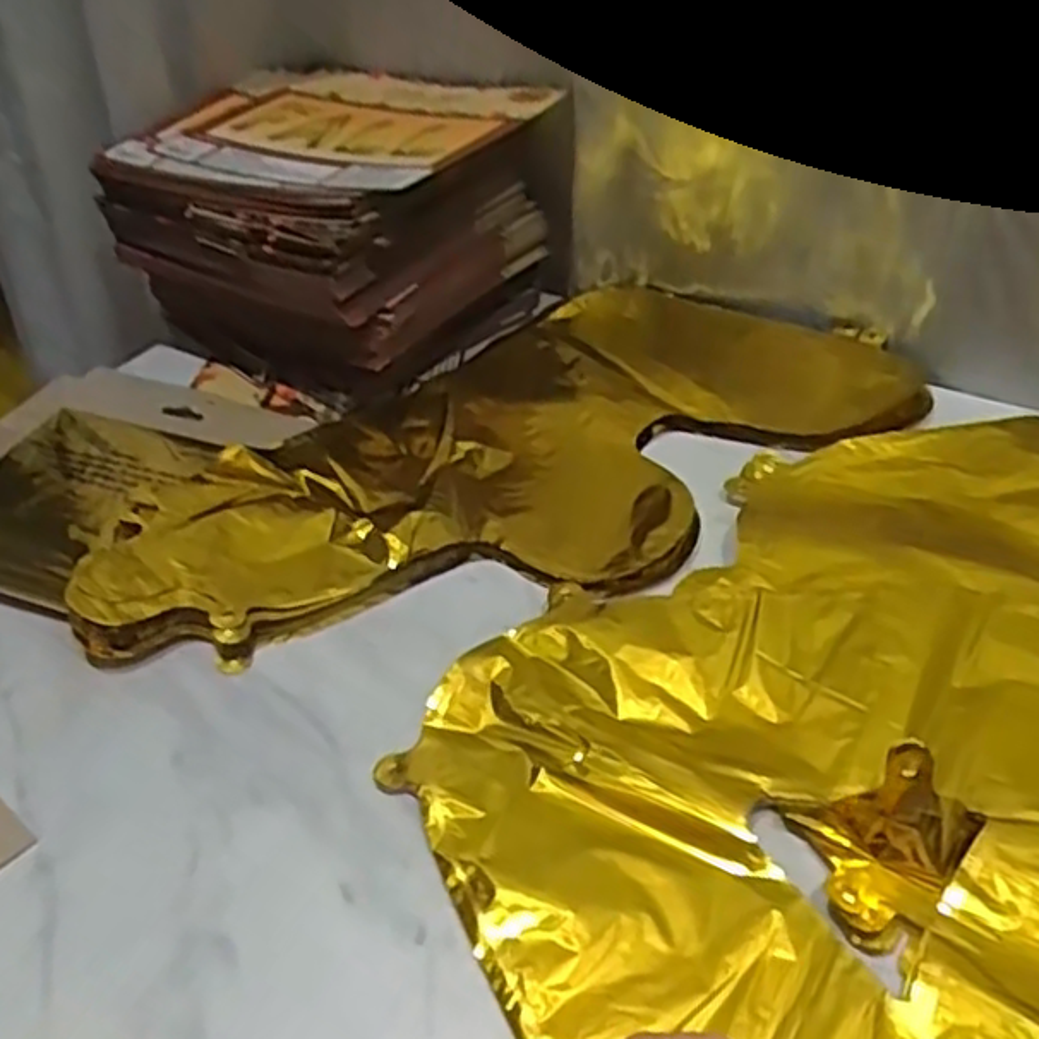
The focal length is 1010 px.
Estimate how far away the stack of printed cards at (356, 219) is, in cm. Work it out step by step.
Opposite edges: (99, 207), (557, 207)
Physical size ≈ 27.9 cm
Size in the image = 557 - 99 = 458 px
Distance from the camera = focal length · physical size / size in the image = 1010 · 27.9 / 458 = 61.5 cm
